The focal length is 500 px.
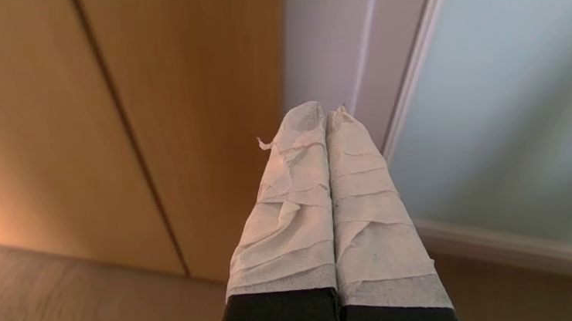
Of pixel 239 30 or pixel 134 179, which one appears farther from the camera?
pixel 134 179

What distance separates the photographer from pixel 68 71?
443mm

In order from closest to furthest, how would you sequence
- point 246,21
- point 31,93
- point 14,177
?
point 246,21
point 31,93
point 14,177

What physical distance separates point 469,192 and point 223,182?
1.387ft

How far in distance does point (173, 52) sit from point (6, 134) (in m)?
0.275

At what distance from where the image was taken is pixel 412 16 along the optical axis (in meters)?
0.503

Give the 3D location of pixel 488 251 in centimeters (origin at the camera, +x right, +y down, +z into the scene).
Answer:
(36.5, 16.4, 92.1)

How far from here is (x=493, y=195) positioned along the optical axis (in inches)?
31.36

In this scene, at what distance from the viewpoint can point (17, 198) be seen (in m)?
0.699

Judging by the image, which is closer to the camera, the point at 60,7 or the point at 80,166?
the point at 60,7

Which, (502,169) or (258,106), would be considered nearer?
(258,106)

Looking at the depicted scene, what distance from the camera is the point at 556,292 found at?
3.006ft

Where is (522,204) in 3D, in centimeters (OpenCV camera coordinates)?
(37.3, 6.8, 80.2)

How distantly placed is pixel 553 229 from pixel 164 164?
0.656m

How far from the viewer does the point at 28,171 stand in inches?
24.52

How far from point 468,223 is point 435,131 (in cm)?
26.9

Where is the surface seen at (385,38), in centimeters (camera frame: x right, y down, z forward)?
(10.6, -13.1, 53.5)

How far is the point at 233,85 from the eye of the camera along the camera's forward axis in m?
0.430

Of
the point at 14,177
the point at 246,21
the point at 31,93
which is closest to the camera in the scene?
the point at 246,21

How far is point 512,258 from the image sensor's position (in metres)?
0.920

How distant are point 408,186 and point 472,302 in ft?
0.860

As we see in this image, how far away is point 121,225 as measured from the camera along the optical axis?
72.5cm

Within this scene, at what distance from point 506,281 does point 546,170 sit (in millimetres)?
291
